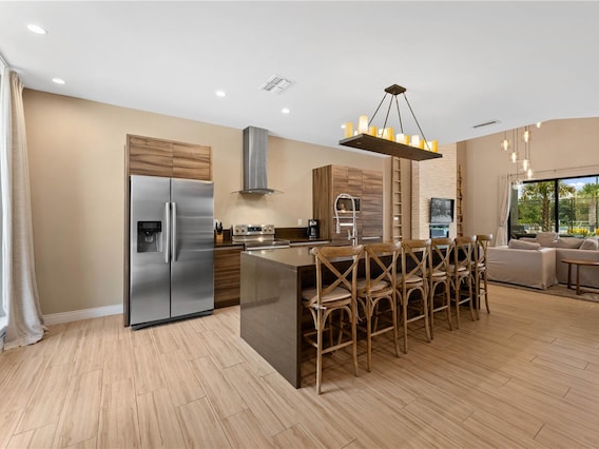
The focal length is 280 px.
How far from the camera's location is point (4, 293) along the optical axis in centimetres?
298

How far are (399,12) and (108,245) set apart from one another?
13.8 feet

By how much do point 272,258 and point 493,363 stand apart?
2137mm

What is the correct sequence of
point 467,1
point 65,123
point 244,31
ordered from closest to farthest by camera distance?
point 467,1 → point 244,31 → point 65,123

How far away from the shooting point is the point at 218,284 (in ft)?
13.3

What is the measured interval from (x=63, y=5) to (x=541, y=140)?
1028 centimetres

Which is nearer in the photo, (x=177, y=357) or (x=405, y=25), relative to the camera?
(x=405, y=25)

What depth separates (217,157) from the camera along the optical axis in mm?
4683

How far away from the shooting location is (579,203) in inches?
282

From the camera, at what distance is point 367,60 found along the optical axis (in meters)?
2.70

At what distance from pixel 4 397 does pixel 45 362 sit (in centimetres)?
54

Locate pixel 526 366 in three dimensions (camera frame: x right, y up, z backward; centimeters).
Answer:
(196, -122, -230)

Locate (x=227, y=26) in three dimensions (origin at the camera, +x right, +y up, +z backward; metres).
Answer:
(-0.58, 1.61, -2.32)

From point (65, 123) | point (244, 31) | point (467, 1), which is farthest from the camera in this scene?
point (65, 123)

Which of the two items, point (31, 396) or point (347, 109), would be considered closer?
point (31, 396)

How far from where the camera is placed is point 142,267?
3.44 m

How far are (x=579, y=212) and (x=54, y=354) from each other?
10.9 metres

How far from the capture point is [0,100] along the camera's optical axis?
116 inches

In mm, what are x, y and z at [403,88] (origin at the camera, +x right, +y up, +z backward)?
(1213, 1583, -3190)

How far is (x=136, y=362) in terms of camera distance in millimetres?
2594

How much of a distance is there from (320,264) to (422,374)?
1.28 metres

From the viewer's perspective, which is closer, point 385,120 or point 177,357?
point 177,357

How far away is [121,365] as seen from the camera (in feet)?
8.34
